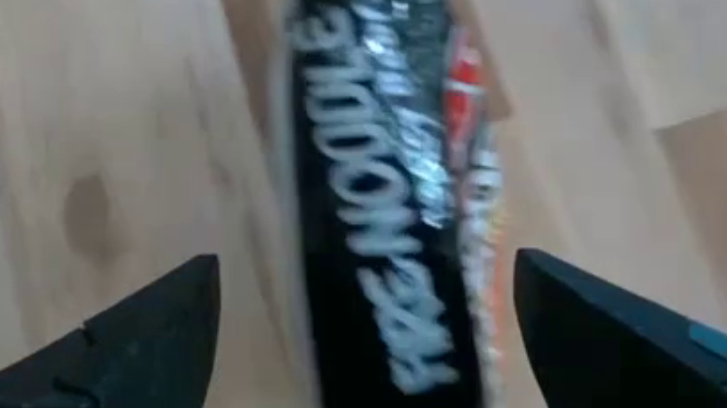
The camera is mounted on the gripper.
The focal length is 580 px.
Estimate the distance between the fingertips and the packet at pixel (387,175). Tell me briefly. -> approx 2.8 cm
